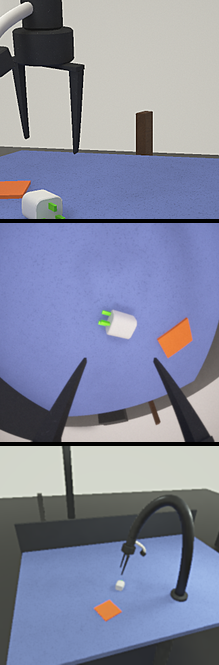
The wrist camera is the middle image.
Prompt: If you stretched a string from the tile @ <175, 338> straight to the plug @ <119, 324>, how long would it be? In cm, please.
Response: 18

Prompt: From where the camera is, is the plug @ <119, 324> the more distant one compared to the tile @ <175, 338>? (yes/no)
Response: no

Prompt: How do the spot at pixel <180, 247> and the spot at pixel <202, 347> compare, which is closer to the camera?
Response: spot at pixel <180, 247>

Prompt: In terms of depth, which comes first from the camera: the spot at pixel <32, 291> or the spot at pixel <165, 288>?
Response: spot at pixel <32, 291>

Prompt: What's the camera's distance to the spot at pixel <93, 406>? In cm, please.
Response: 46

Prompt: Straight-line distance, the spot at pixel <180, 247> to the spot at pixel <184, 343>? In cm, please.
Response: 25

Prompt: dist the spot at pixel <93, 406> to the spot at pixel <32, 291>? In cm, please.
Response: 53

